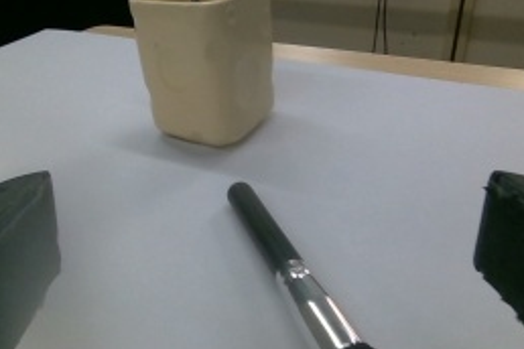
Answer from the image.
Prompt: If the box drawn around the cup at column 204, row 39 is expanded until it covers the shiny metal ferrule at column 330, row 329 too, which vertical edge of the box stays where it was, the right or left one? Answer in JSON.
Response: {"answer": "left"}

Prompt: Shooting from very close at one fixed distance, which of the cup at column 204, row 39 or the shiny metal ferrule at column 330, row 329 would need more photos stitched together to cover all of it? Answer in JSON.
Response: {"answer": "the cup"}

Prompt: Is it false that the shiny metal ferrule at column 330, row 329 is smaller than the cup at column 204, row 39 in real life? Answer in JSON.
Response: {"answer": "no"}

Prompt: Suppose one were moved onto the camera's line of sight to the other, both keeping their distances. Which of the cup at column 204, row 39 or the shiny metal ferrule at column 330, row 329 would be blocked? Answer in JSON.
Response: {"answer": "the cup"}

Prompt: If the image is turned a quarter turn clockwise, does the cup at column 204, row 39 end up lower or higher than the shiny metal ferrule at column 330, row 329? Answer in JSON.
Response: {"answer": "higher"}

